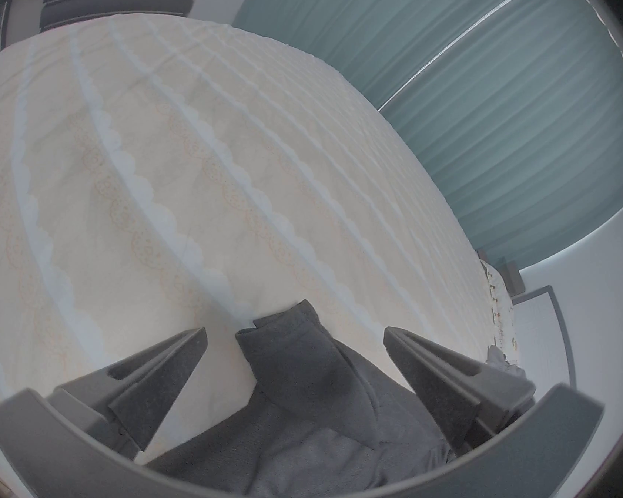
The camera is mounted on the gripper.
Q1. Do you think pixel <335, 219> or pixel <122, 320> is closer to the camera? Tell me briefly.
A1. It looks like pixel <122, 320> is nearer.

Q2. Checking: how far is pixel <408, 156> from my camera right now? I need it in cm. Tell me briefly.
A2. Maybe 71.6 centimetres.

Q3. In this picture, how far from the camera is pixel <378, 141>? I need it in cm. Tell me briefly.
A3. 49.6 centimetres or so.

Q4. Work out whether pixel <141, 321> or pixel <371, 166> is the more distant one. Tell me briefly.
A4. Pixel <371, 166> is deeper.

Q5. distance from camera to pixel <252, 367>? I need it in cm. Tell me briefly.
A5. 10.0 centimetres, roughly.

